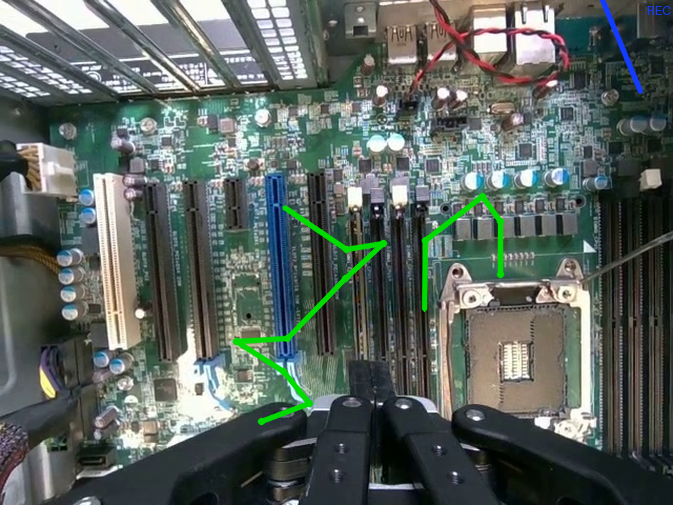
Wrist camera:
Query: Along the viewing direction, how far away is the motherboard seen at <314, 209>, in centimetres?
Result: 20.7 cm
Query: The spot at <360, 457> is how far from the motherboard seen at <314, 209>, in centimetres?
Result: 14.0 cm
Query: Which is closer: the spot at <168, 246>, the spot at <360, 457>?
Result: the spot at <360, 457>
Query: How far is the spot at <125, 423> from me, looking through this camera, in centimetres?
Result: 22.1 cm
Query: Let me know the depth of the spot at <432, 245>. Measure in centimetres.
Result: 21.0 cm
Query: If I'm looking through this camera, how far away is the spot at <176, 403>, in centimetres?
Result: 22.0 cm
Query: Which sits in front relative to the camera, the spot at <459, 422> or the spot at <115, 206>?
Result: the spot at <459, 422>
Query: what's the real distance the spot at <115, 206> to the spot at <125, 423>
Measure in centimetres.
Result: 11.6 cm
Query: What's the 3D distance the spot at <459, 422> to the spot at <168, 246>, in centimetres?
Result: 16.7 cm
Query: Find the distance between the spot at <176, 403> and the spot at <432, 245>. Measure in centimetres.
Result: 15.9 cm
